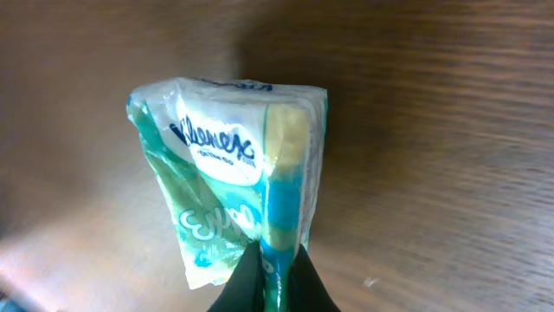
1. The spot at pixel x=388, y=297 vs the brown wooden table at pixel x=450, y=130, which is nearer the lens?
the brown wooden table at pixel x=450, y=130
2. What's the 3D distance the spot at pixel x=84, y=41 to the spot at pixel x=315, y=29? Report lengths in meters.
~0.11 m
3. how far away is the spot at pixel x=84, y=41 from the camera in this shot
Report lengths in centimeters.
~13 cm
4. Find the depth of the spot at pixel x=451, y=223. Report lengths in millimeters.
~81 mm
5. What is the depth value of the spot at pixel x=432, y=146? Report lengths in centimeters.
~8 cm
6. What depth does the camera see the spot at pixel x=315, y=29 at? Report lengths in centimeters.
~8 cm
